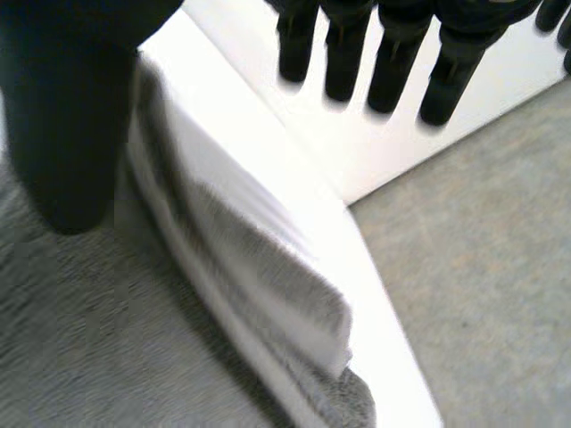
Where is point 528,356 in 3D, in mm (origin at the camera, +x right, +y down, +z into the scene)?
(363, 214, 513)

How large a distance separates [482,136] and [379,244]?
1.058 feet

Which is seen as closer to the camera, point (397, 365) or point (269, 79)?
point (397, 365)

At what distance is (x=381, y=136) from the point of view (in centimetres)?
73.9

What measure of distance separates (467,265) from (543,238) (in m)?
0.125

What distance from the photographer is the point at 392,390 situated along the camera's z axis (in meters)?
0.406

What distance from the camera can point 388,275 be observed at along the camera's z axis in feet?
2.339

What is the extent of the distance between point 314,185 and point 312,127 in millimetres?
124

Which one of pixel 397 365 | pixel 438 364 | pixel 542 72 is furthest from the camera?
pixel 542 72

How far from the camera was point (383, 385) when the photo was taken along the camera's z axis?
0.386 m

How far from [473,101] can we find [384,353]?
54.9 cm

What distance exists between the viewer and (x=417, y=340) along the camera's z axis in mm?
615

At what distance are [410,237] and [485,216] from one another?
144 mm

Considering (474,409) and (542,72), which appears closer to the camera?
(474,409)

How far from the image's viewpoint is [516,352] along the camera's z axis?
0.525m

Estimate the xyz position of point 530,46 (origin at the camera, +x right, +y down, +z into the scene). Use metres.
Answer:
(0.464, -0.308, 0.652)

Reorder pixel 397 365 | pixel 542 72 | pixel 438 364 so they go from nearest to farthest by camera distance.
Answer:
pixel 397 365 < pixel 438 364 < pixel 542 72

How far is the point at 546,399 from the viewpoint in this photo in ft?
1.569

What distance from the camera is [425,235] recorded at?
2.338 feet

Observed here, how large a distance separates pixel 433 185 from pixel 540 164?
19.3cm

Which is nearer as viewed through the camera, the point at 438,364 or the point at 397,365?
the point at 397,365

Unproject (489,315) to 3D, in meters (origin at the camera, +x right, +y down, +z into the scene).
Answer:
(0.339, 0.171, 0.571)

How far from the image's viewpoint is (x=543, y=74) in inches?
27.37
